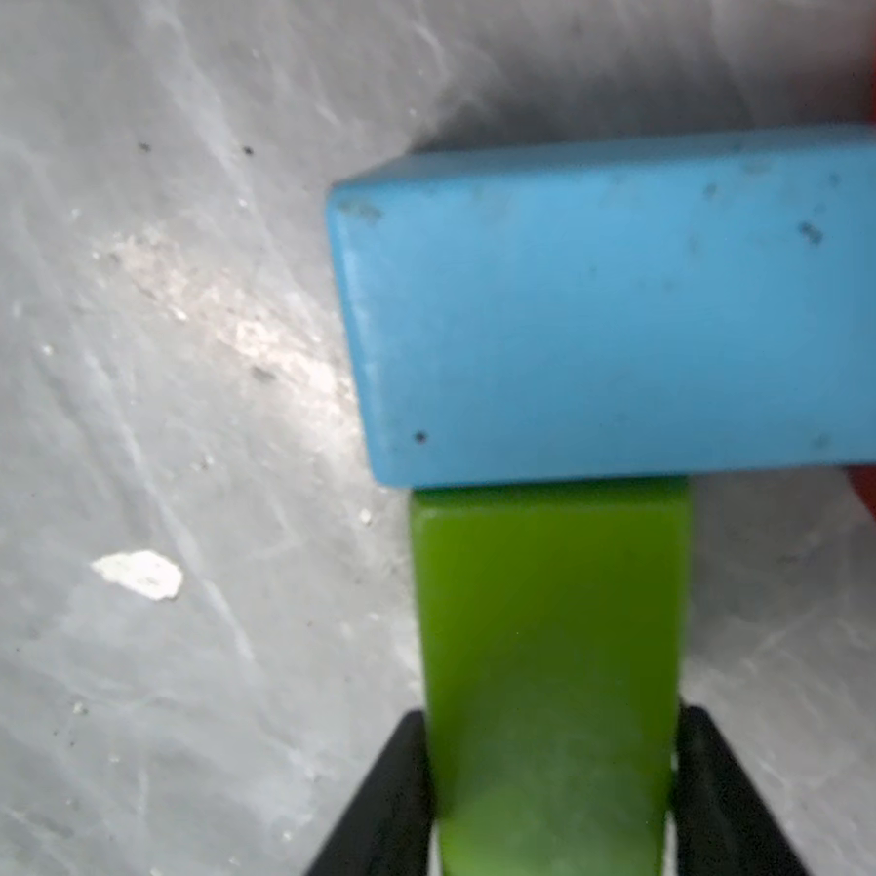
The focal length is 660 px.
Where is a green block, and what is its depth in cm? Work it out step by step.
Pixel: (547, 569)
Opposite edges: (426, 709), (677, 698)
Apparent span = √((677 - 426)² + (709 - 698)²) = 251 px
True span ≈ 2.9 cm
Depth = focal length · true span / apparent span = 660 · 2.9 / 251 = 7.6 cm
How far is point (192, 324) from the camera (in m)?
0.091
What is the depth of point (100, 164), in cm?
8.4
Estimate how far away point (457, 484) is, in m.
0.068
